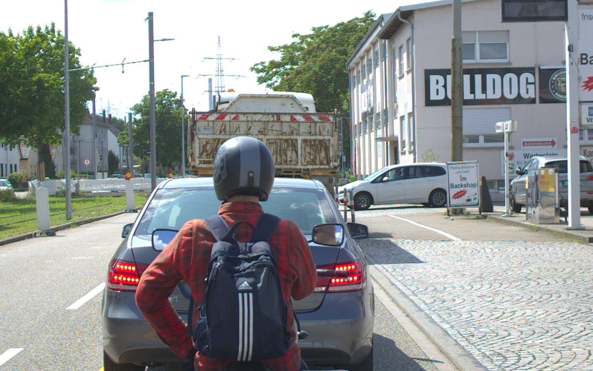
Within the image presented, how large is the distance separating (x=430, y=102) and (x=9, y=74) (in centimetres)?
3069

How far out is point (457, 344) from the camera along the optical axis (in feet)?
36.6

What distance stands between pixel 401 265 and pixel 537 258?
6.97 ft

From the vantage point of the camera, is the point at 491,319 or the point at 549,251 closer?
the point at 491,319

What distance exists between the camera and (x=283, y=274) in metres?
4.84

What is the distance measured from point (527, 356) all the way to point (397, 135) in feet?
175

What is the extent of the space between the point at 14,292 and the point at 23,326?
3.55 m

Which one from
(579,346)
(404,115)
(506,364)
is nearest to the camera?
(506,364)

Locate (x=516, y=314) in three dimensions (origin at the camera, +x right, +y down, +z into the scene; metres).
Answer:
(2.24, 1.31, 13.15)

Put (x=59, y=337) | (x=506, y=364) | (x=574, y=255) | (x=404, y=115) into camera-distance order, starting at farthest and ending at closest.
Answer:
(x=404, y=115) > (x=574, y=255) > (x=59, y=337) > (x=506, y=364)

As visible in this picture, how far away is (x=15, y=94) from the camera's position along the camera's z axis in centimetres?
7288

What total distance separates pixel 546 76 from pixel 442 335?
39.1m

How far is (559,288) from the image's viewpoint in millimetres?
15343

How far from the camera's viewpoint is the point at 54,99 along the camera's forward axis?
74.6 m

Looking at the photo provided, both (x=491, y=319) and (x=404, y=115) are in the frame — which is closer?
(x=491, y=319)

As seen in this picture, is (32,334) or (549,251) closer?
(32,334)

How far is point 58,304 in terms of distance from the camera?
1465 cm

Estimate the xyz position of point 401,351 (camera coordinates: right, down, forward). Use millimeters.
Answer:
(898, 1409, 11038)

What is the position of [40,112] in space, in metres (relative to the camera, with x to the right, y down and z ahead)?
(-14.69, -4.19, 74.17)

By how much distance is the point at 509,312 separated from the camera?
13562mm

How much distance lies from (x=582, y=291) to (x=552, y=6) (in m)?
11.7

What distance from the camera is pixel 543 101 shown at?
163 feet

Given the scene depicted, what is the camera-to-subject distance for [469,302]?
14347mm
